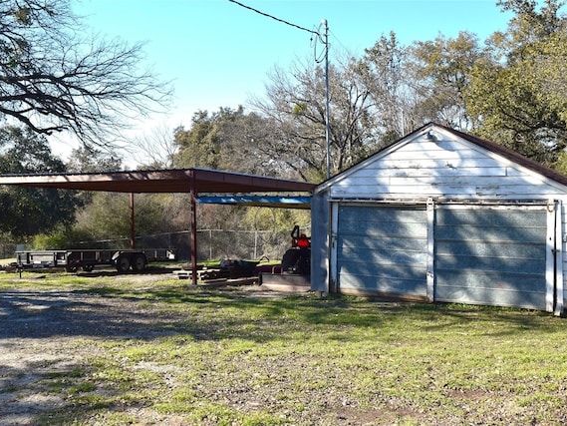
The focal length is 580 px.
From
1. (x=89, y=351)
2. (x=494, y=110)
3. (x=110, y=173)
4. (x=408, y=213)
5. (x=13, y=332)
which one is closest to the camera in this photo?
(x=89, y=351)

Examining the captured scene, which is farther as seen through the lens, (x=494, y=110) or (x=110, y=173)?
(x=494, y=110)

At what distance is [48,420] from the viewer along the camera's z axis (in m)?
5.15

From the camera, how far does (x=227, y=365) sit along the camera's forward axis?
7.03 m

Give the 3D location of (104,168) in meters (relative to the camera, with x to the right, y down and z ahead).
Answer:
(-10.64, -2.66, 34.36)

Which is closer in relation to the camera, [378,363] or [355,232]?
[378,363]

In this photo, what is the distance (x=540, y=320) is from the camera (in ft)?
34.9

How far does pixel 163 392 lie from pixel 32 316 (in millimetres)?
6018

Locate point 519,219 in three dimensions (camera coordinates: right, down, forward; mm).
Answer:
(4707, 139, 11607)

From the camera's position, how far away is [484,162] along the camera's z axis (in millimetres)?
11915

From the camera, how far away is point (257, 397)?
5795mm

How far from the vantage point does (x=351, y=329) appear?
9603mm

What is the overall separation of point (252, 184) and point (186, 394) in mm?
11085

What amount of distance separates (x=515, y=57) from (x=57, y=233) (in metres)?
25.8

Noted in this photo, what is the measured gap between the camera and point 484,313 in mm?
11382

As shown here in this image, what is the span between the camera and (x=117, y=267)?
65.0 feet

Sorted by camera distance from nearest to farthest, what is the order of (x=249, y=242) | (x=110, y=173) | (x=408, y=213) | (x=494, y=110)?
1. (x=408, y=213)
2. (x=110, y=173)
3. (x=494, y=110)
4. (x=249, y=242)

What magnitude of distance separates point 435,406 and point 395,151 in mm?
8165

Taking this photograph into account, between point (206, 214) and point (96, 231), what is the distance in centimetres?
626

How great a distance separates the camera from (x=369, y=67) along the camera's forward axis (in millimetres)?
37137

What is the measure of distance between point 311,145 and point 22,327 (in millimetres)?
28593

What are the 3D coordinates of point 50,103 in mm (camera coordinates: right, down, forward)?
(-6477, -3045, 16075)
